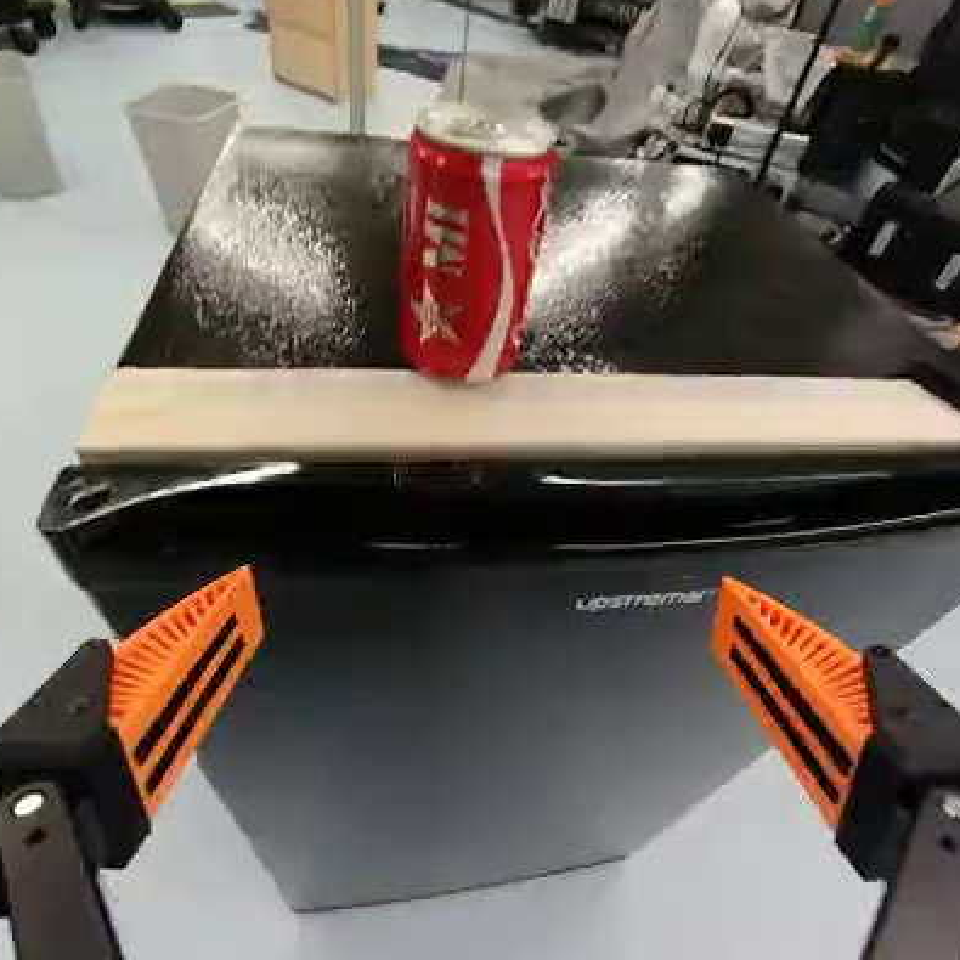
> Setting something down next to the pale wooden strip at 154,416 but not between the pale wooden strip at 154,416 and the red can at 477,202, which side of the pale wooden strip at 154,416 should it go, left or right?
left
> Which way in the image should the pale wooden strip at 154,416 be dragged so it ends up nearer the red can at 477,202, left or right?
right
